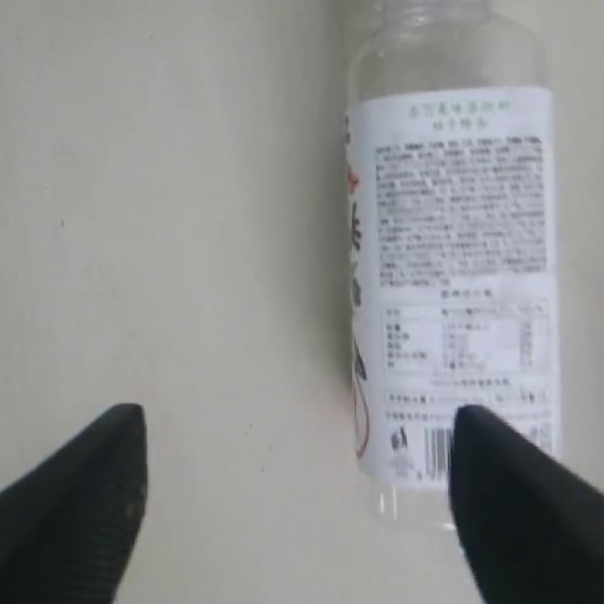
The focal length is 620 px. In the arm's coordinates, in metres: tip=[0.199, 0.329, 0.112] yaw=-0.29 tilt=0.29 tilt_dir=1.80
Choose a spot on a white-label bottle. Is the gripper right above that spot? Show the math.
White-label bottle: at (449, 252)
Where the gripper would land: (341, 326)
Gap right in the picture ≈ 0.034 m
Gap up in the picture ≈ 0.035 m
Picture right, in the arm's axes = (cos(yaw), sin(yaw)) = (cos(-0.29), sin(-0.29)) = (0.958, -0.286)
Picture up, in the arm's axes = (-sin(yaw), cos(yaw)) = (0.286, 0.958)
Move = gap right · picture right + gap up · picture up = 0.034 · (0.958, -0.286) + 0.035 · (0.286, 0.958) = (0.043, 0.024) m
Target = tip + move = (0.199, 0.329) + (0.043, 0.024) = (0.242, 0.353) m
Length of the move = √(0.043² + 0.024²) = 0.049 m
Lined up (within 0.02 m)? 0.049 ≥ 0.02, so no
